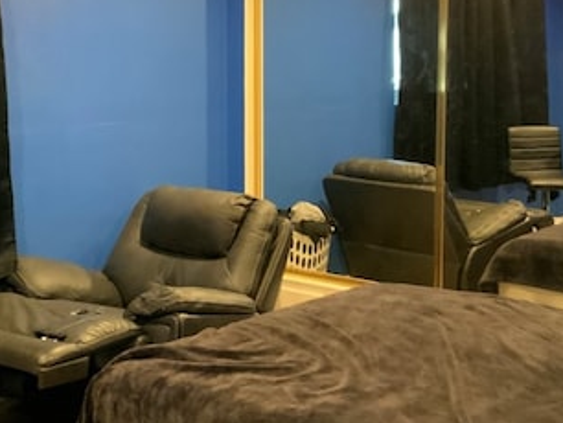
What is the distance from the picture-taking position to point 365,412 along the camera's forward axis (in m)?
2.12

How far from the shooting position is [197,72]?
486 cm

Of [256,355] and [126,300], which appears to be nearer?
[256,355]

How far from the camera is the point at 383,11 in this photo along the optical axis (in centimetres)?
496

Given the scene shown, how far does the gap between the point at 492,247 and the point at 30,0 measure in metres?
2.36

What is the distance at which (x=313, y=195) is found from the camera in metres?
5.06

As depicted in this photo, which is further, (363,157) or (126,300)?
(363,157)

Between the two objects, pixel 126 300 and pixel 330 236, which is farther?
pixel 330 236

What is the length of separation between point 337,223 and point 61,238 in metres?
1.48

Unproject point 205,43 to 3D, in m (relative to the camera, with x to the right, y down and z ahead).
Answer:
(-0.40, -0.88, 4.89)

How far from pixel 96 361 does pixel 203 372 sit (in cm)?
112

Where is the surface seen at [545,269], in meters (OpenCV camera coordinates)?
(1.13, 0.24, 4.13)

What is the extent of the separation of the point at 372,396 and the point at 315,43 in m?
3.10

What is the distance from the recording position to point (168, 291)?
3521 mm

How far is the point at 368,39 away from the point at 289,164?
79 centimetres

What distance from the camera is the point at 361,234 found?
15.9ft

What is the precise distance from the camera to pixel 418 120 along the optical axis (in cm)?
468

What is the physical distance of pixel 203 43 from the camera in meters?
4.88

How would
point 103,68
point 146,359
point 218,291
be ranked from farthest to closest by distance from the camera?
1. point 103,68
2. point 218,291
3. point 146,359

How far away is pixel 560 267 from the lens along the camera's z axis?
4084 mm

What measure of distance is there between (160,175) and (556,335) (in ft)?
8.23

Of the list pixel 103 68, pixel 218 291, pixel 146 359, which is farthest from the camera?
pixel 103 68

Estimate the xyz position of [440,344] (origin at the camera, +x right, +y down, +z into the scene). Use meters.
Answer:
(0.43, 0.36, 2.60)
